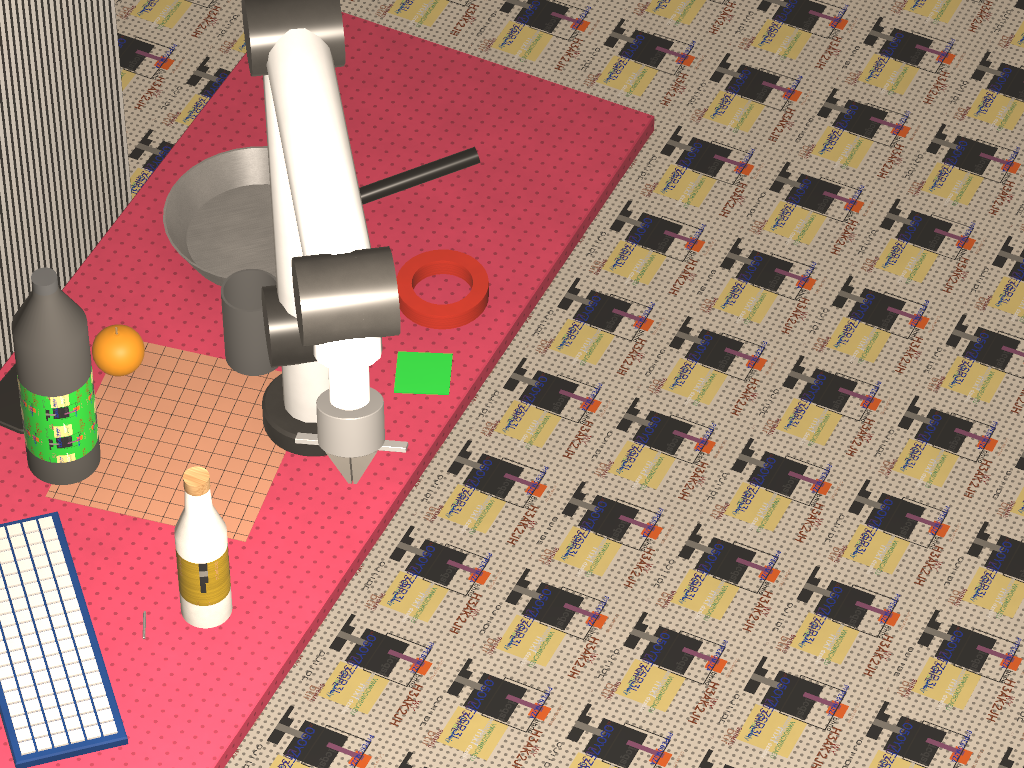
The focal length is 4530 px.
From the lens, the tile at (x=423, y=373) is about 18.1 feet away.
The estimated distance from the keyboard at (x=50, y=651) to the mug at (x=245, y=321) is 1.6 feet.
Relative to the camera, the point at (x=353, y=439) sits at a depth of 16.1 feet.
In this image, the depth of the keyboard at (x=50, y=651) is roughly 17.1 feet.
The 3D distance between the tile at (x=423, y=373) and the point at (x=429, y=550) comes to 3.0 feet.
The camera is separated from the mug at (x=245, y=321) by 17.9 feet.
